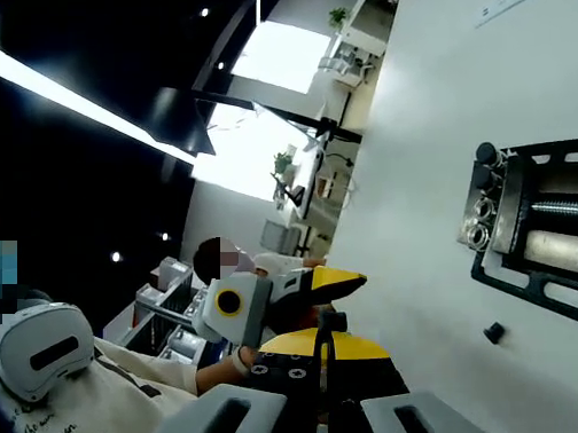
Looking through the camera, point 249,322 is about 22.4 centimeters away.
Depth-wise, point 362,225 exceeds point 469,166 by 28.0 centimeters.
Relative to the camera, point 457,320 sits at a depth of 18.2 centimeters.
